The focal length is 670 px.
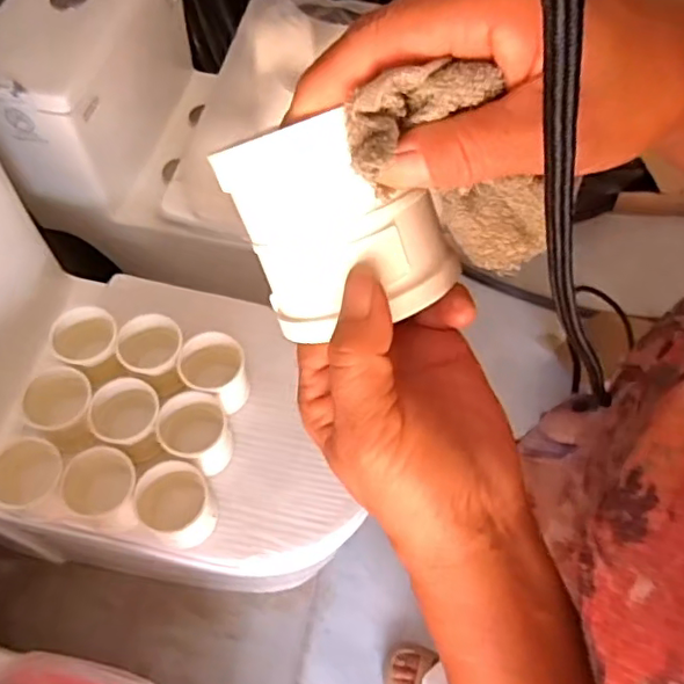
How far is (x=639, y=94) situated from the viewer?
21.0 centimetres

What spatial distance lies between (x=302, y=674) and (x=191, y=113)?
107.0 cm

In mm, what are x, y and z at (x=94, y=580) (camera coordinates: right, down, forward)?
(-458, 441, 1242)

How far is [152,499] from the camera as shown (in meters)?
0.77

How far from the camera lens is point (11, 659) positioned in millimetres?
746

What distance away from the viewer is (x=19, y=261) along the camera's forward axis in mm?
954

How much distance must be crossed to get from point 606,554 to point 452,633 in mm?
67

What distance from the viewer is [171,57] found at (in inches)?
49.36

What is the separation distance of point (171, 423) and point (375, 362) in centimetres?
63.3

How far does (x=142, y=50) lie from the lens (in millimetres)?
1199

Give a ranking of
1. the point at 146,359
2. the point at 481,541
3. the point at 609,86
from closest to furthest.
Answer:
the point at 609,86 < the point at 481,541 < the point at 146,359

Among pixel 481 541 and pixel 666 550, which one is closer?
pixel 666 550

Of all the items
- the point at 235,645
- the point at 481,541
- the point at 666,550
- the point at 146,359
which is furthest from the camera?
the point at 235,645

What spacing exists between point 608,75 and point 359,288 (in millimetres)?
105

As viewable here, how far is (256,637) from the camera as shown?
1.23 metres

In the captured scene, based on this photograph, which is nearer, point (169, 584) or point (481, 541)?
point (481, 541)

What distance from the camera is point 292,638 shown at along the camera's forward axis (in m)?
1.25

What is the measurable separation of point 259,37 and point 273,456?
583 mm

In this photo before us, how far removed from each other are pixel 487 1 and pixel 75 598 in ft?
4.15

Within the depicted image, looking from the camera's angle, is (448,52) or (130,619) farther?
(130,619)

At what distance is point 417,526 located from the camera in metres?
0.25

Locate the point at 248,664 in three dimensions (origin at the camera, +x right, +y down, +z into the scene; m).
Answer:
(-0.167, 0.577, 1.199)

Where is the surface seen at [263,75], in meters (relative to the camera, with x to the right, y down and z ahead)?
(-0.111, -0.378, 0.953)
